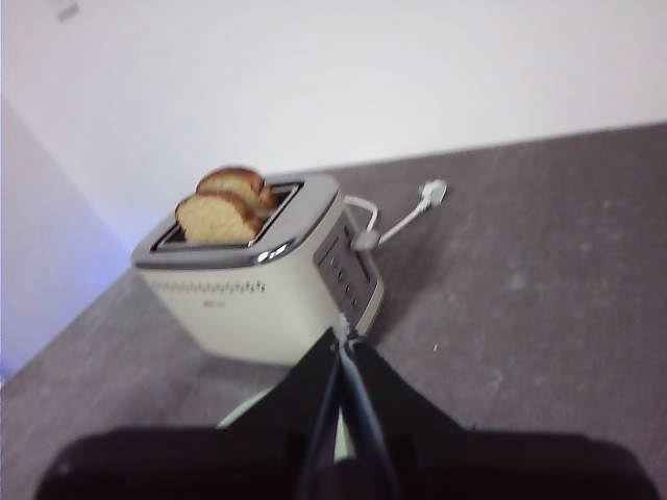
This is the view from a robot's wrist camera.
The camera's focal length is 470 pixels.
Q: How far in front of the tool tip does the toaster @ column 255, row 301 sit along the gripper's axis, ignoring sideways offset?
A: 30.1 centimetres
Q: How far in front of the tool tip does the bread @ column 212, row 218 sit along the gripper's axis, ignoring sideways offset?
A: 35.5 centimetres
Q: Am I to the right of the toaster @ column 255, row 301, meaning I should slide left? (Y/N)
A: Y
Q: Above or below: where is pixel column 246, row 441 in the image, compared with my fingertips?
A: below
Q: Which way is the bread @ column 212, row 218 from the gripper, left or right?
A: left
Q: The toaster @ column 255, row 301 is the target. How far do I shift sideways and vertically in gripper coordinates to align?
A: 8.5 centimetres left; 14.6 centimetres down
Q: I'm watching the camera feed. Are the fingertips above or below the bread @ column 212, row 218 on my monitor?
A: below
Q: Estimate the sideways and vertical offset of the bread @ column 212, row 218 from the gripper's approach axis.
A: 13.5 centimetres left; 7.6 centimetres down
